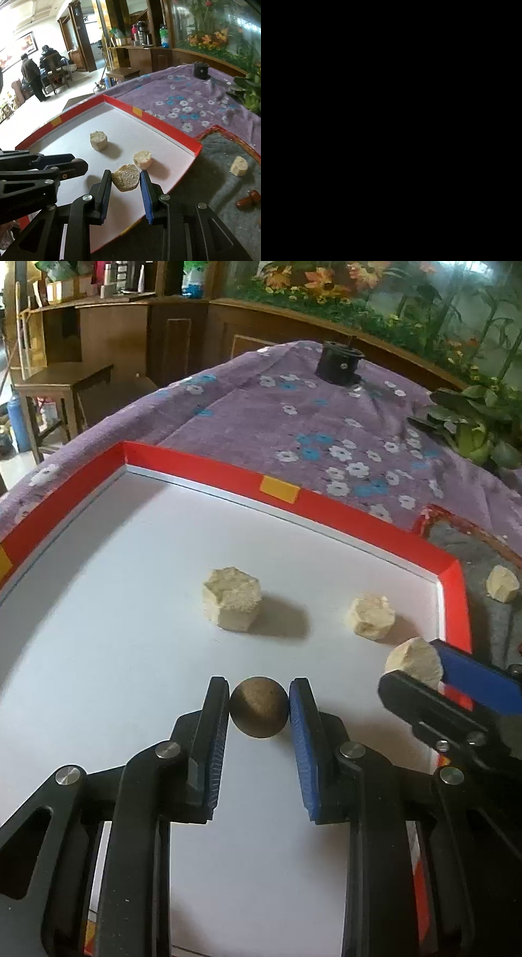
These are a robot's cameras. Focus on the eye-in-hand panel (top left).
Input: How far are the pale chunk near (x=126, y=180) and the point at (x=133, y=54) from each other?
(1) 127 inches
(2) 239 inches
(3) 68 inches
Output: 3
Input: I need to know: is the pale chunk near (x=126, y=180) nearer the camera than the point at (x=52, y=218) is?
(1) Yes
(2) No
Output: 2
Input: Report the depth value at the point at (x=57, y=80).
(1) 31 inches
(2) 57 inches
(3) 106 inches
(4) 197 inches
Output: 3
Input: farther from camera: the point at (x=139, y=99) or the point at (x=150, y=192)?
(1) the point at (x=150, y=192)
(2) the point at (x=139, y=99)
Output: 2
Input: Can you tell how far the point at (x=129, y=132) is from the camera?
(1) 9 inches
(2) 5 inches
(3) 3 inches
Output: 1
Input: Depth to the point at (x=133, y=54), please.
(1) 57 inches
(2) 34 inches
Output: 1
